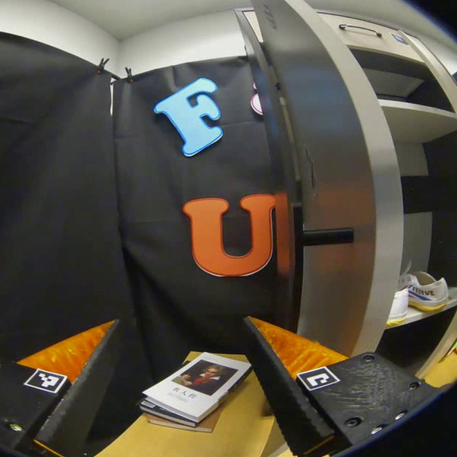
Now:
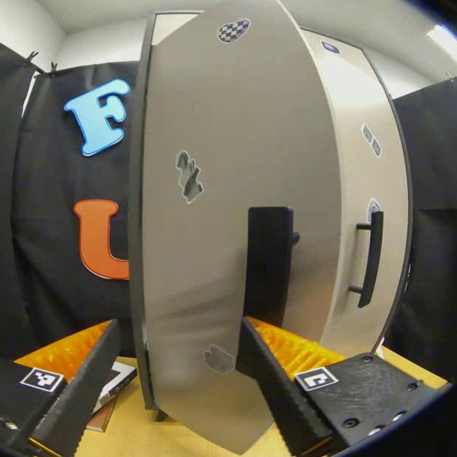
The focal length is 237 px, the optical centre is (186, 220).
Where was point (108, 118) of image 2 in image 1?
[203, 117]
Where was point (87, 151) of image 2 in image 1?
[188, 151]
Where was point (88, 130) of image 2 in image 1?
[185, 130]
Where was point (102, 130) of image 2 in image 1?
[199, 129]
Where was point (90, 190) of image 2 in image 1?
[198, 190]
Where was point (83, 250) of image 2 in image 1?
[196, 249]
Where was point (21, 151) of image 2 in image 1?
[118, 157]
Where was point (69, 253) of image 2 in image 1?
[181, 253]
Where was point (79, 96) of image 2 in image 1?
[166, 98]
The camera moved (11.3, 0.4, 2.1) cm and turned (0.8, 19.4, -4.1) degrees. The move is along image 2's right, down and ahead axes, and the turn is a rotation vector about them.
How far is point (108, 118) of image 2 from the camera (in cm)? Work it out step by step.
In image 1: (203, 117)
Lens distortion: too large to triangulate
Estimated depth ≈ 79.0 cm
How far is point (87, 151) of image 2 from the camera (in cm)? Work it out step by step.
In image 1: (188, 151)
Lens distortion: too large to triangulate
Estimated depth ≈ 78.8 cm
